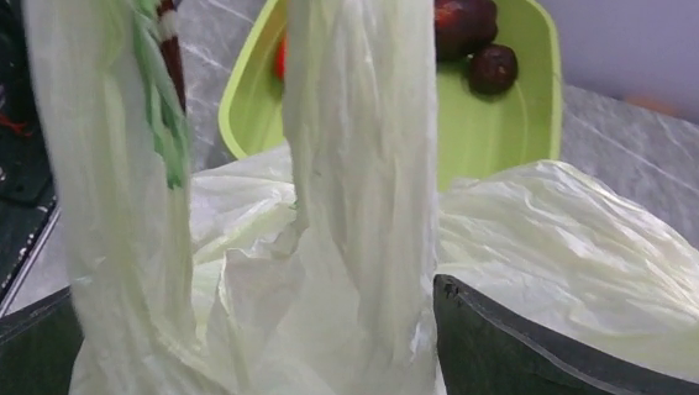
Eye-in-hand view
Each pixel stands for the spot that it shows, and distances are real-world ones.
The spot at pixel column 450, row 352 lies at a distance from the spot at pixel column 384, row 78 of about 7.0cm.
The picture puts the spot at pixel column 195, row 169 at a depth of 46.7cm.
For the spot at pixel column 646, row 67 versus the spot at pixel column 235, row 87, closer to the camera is the spot at pixel column 235, row 87.
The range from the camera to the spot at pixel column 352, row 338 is 13.7cm.
